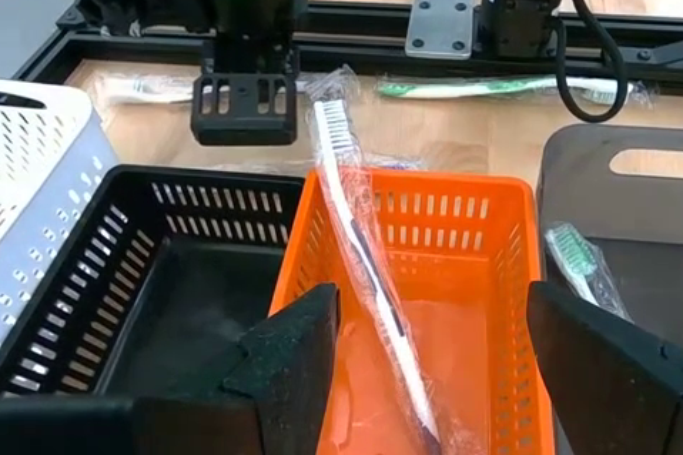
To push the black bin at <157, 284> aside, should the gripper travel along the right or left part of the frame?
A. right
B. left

B.

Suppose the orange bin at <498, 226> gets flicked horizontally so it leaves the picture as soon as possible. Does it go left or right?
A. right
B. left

A.

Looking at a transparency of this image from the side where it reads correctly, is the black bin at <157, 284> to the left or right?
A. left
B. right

A.

